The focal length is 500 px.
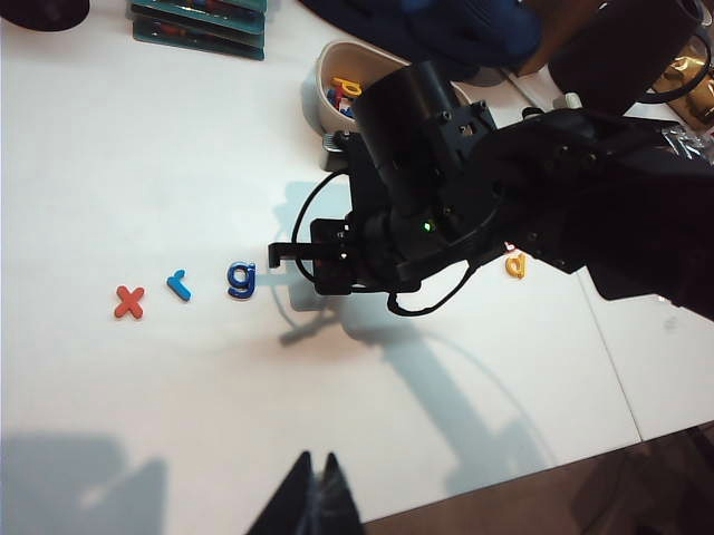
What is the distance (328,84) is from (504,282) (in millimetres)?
291

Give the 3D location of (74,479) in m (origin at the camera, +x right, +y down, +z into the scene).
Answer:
(-0.192, 0.139, 0.334)

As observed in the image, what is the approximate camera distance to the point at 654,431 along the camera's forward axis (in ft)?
1.813

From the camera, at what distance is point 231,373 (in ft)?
1.317

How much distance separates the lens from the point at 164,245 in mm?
423

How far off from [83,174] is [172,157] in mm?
74

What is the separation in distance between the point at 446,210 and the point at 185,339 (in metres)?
0.245

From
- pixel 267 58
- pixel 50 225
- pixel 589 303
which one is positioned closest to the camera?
pixel 50 225

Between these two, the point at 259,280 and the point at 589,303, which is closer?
the point at 259,280

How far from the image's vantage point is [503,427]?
1.572 feet

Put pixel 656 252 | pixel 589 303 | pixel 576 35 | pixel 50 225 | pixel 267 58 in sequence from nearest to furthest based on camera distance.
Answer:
pixel 656 252, pixel 50 225, pixel 267 58, pixel 589 303, pixel 576 35

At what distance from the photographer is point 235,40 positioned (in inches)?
20.94

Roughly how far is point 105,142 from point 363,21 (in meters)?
0.332

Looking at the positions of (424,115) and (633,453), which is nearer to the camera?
(424,115)

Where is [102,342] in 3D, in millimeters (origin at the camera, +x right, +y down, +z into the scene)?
(-194, 54, 375)

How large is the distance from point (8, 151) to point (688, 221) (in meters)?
0.465

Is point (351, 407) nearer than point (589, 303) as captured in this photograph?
Yes

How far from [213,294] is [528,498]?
1184 millimetres

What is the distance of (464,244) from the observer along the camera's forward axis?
0.259m

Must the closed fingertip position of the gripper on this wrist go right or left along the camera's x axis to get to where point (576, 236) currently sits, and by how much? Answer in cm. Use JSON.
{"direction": "right", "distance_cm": 9.7}

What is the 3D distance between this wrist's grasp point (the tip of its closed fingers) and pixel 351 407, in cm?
34.3

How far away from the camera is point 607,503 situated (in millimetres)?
1397

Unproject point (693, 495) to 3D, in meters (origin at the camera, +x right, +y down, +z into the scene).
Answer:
(0.988, 0.686, 1.530)

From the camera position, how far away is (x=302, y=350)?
1.422 feet

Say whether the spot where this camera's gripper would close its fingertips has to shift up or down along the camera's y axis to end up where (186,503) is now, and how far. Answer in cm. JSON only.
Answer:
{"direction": "down", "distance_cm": 12.5}

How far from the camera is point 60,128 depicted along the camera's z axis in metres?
0.430

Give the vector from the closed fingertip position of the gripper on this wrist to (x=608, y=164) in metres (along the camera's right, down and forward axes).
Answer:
(0.109, -0.081, 0.116)
